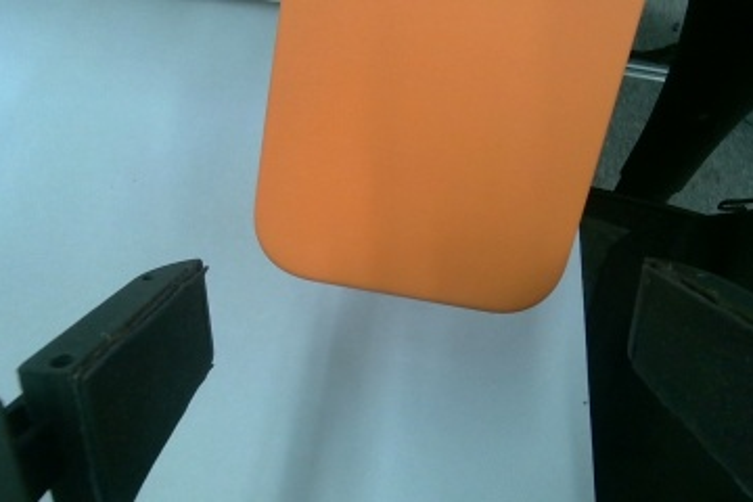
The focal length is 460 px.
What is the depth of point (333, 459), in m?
0.155
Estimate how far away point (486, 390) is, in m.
0.168
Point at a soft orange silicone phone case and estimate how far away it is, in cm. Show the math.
Pixel: (442, 101)
Opposite edges: (268, 116), (596, 160)
Apparent size = √((596 - 268)² + (160 - 116)²) = 331 px
Physical size ≈ 7.3 cm
Depth = focal length · physical size / apparent size = 460 · 7.3 / 331 = 10.1 cm
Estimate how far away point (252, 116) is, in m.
0.218
